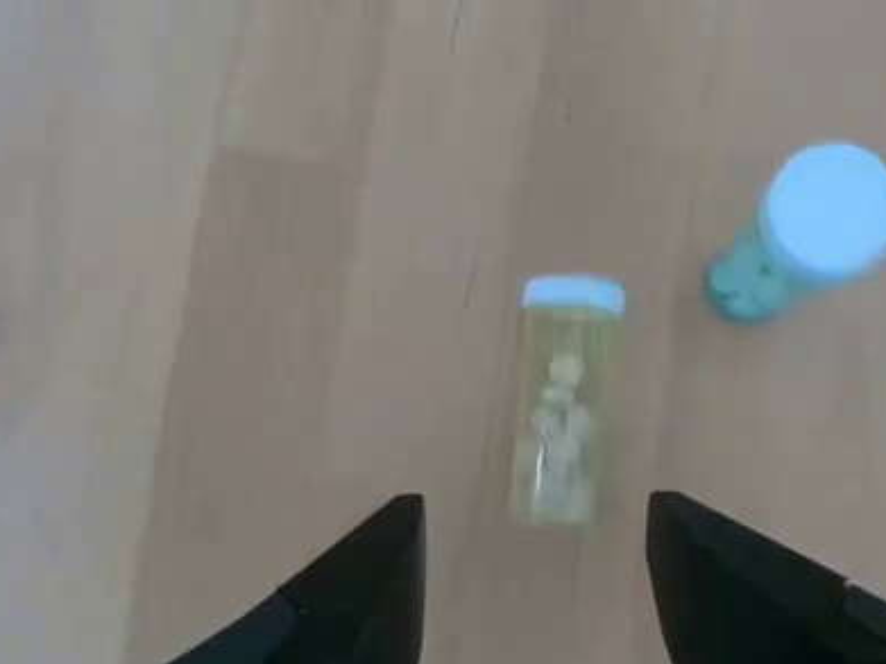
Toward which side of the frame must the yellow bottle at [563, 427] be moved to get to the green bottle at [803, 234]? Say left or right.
right
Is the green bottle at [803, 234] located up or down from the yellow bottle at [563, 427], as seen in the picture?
up
